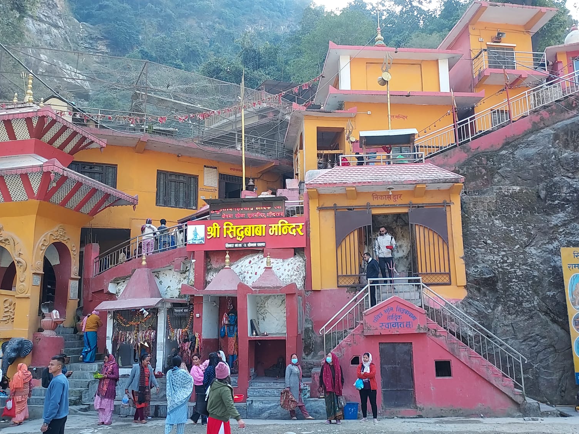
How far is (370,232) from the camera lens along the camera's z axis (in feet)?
49.3

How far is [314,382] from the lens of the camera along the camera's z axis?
457 inches

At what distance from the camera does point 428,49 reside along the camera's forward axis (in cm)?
2153

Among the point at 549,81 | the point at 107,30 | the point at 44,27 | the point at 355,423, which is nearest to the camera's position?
the point at 355,423

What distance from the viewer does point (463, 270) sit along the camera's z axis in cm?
1394

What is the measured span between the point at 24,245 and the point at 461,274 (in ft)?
41.2

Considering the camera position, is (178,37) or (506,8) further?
(178,37)

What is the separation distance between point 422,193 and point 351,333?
4.91m

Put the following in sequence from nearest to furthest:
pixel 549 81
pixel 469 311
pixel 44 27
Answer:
pixel 469 311
pixel 549 81
pixel 44 27

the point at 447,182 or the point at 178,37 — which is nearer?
the point at 447,182

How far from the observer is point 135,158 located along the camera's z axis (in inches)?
853

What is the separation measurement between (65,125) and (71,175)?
1.97 meters

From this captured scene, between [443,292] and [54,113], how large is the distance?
1267cm

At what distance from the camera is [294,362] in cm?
1108

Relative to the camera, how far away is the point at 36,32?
43446 millimetres

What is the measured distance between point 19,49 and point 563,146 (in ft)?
69.5

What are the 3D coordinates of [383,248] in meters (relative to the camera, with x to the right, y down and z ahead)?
(2.57, 0.85, 13.88)

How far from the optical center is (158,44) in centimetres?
4890

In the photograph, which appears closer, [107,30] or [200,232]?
[200,232]

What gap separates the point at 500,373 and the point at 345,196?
6.16 m

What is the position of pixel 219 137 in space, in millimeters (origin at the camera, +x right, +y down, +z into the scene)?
(-3203, -3662, 23515)

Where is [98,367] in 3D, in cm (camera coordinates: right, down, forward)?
(-522, 410, 1411)

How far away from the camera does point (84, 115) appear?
2030 cm
